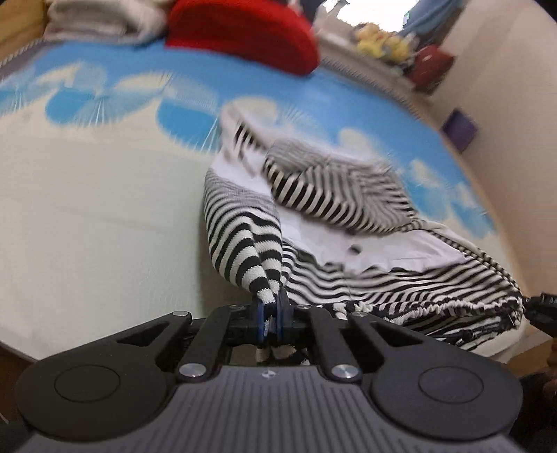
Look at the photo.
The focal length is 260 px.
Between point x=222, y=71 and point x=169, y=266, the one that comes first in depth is point x=169, y=266.
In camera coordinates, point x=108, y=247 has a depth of 287 mm.
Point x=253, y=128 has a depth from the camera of 489 mm.
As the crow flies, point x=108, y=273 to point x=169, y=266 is 80 mm.
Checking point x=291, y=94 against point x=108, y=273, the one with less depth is point x=108, y=273.
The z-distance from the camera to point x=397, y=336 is 78 mm.
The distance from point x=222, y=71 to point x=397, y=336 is 836 mm.
